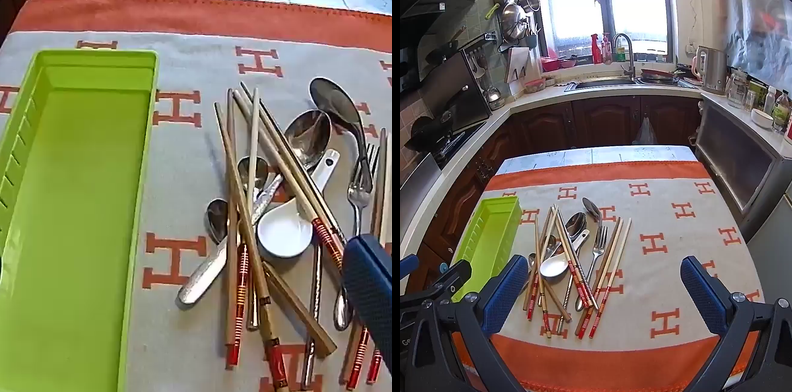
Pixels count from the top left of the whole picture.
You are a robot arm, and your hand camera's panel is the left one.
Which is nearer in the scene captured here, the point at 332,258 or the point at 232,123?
the point at 332,258

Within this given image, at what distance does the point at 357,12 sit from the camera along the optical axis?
1.523 feet

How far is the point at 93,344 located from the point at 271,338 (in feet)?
0.40

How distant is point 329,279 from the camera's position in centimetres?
30.1

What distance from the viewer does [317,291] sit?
11.51 inches

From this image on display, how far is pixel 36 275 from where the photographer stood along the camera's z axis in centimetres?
28.6

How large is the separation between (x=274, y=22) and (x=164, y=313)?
0.35 m

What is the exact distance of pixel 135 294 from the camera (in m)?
0.29

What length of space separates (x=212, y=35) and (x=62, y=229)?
0.27 meters

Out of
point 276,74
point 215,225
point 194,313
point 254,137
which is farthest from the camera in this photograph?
point 276,74

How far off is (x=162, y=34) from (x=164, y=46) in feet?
0.07

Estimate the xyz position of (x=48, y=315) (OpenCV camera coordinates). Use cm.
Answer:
(-10.4, 9.0, 27.3)

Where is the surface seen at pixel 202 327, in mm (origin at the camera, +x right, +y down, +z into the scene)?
(5, 94, 280)

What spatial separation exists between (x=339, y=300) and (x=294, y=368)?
0.202 feet

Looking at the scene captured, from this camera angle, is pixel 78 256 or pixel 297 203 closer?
pixel 78 256

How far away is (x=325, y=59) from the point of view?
419 millimetres

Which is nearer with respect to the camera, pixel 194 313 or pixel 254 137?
pixel 194 313

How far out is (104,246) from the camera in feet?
1.00

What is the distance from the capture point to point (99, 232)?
0.31m

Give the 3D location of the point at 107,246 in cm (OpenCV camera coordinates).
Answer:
(-6.7, 3.9, 30.4)

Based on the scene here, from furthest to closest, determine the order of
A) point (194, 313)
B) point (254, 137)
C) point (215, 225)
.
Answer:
1. point (254, 137)
2. point (215, 225)
3. point (194, 313)

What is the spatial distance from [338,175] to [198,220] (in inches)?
5.17

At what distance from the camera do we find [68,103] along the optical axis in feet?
1.20
